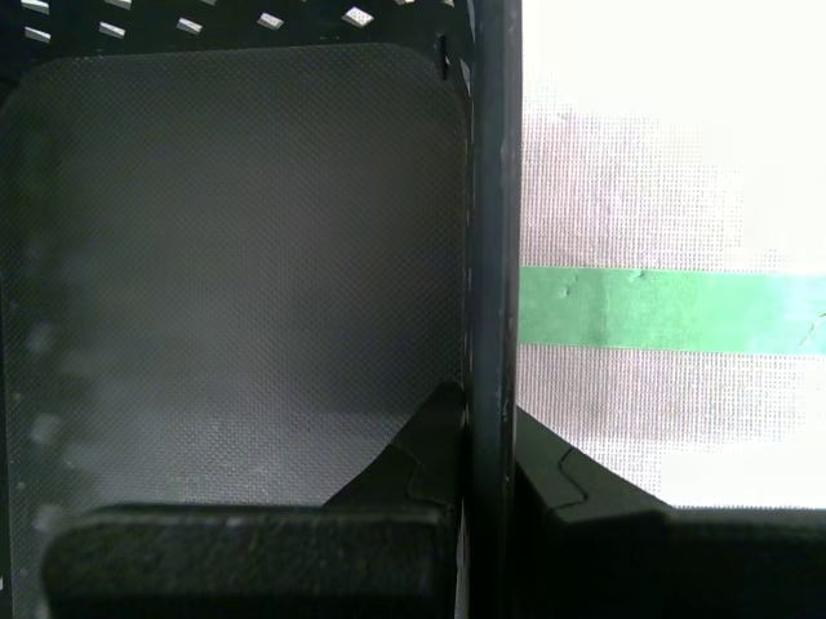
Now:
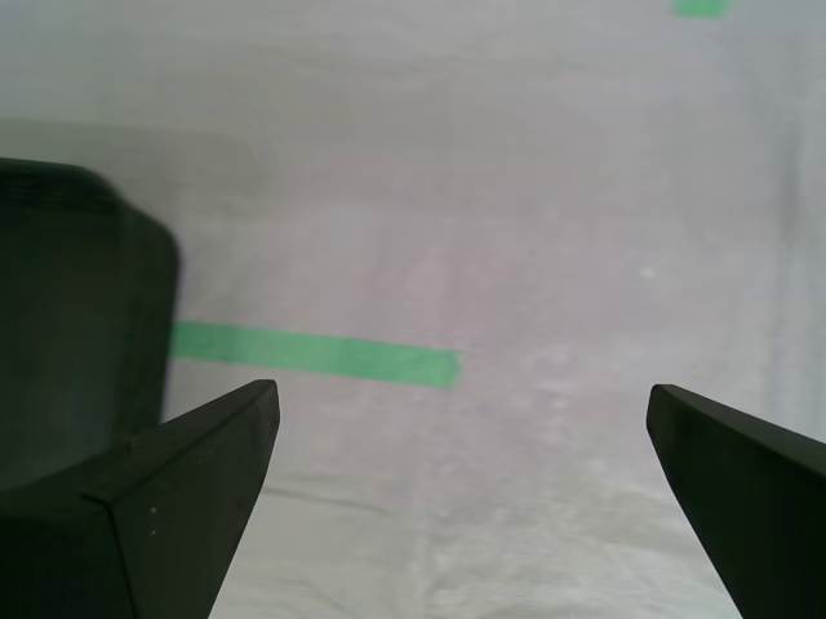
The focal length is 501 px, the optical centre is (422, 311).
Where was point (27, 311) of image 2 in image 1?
[179, 269]
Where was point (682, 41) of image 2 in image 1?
out of view
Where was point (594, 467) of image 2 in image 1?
out of view
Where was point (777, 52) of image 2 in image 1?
out of view
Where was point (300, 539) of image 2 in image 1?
out of view
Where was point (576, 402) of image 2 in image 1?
out of view
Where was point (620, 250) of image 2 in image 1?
out of view
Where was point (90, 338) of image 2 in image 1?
[307, 316]
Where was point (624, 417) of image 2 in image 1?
out of view
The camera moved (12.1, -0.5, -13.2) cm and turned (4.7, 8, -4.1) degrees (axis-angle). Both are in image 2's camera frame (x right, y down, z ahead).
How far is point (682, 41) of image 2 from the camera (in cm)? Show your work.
Match in image 1: out of view, so can't triangulate
Depth: about 26.5 cm
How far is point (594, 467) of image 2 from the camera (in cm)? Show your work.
Match in image 1: out of view, so can't triangulate
Depth: about 25.1 cm
